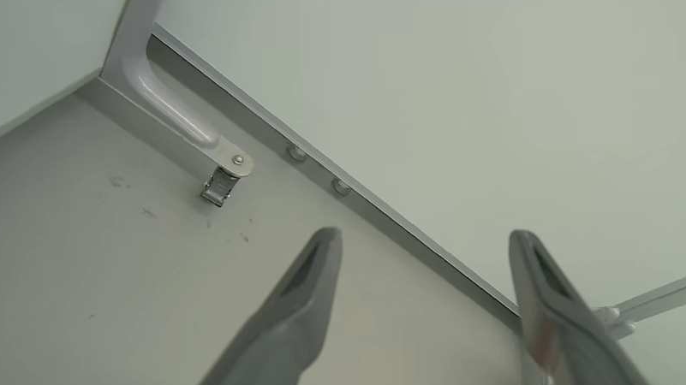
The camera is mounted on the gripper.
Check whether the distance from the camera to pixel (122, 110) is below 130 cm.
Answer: yes
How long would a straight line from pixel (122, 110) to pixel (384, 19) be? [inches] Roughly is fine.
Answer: 15 in
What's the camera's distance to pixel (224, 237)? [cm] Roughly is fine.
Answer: 61 cm
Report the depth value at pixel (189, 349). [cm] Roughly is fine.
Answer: 50 cm
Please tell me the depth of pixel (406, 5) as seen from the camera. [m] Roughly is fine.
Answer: 0.52 m
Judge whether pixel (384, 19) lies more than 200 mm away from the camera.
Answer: yes
